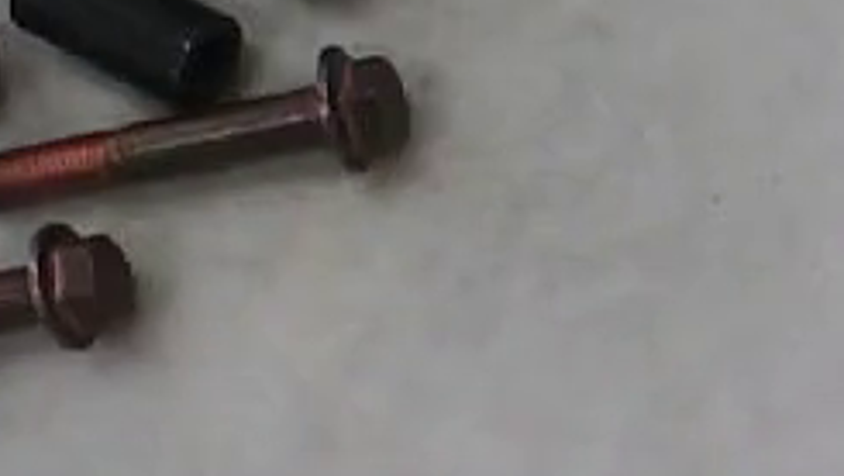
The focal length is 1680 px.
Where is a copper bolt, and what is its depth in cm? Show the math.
Location: (349, 112)
Endpoints: (42, 143), (408, 103)
Apparent size = √((408 - 42)² + (143 - 103)²) = 368 px
True size ≈ 6.1 cm
Depth = focal length × true size / apparent size = 1680 × 6.1 / 368 = 27.8 cm
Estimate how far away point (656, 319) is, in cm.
26.4
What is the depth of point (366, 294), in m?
0.271
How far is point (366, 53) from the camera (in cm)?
28.2
